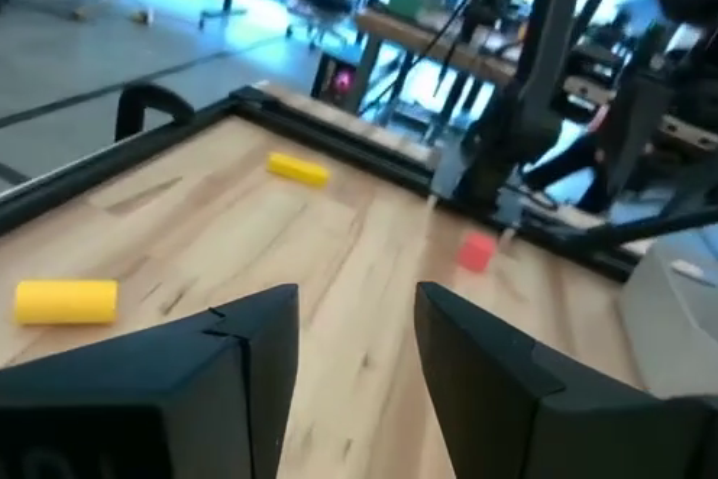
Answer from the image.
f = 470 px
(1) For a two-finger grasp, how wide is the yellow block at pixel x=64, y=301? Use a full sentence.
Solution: The estimated width of the yellow block at pixel x=64, y=301 is 0.030 m.
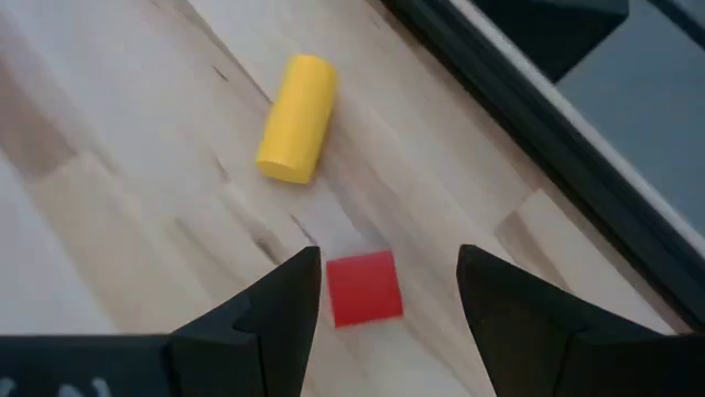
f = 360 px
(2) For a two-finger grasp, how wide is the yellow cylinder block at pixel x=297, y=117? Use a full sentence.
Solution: The estimated width of the yellow cylinder block at pixel x=297, y=117 is 0.028 m.
